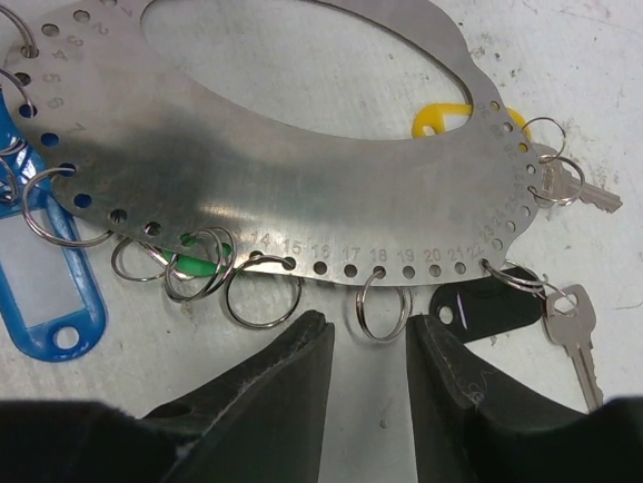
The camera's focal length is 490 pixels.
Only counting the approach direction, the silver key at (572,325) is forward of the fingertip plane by 2.0 cm.
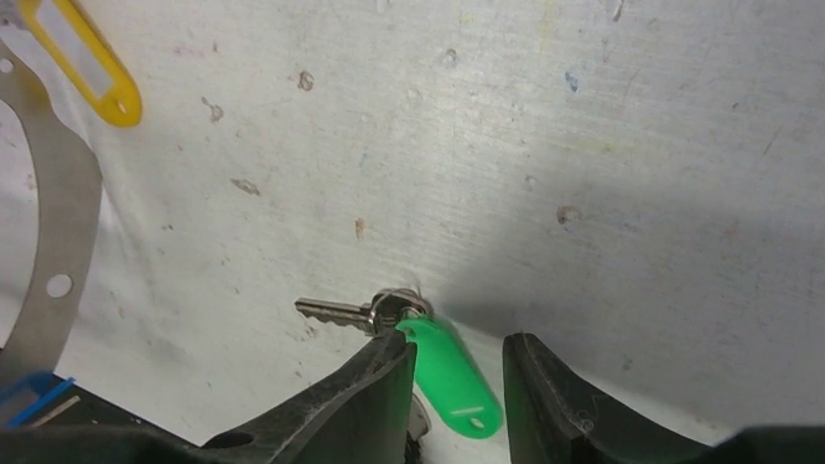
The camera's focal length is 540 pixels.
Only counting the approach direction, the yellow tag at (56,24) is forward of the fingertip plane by 8.5 cm.
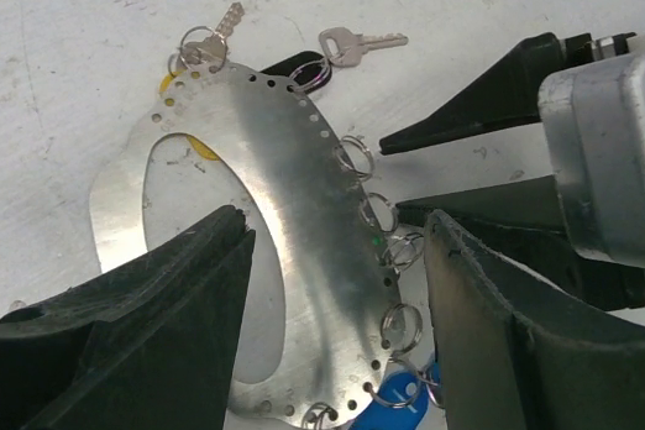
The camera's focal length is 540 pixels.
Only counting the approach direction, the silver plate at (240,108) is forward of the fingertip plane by 10.0 cm.
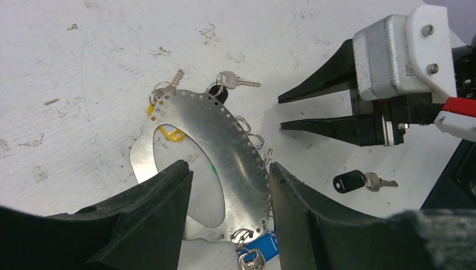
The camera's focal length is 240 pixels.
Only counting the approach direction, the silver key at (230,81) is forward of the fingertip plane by 16.0 cm.
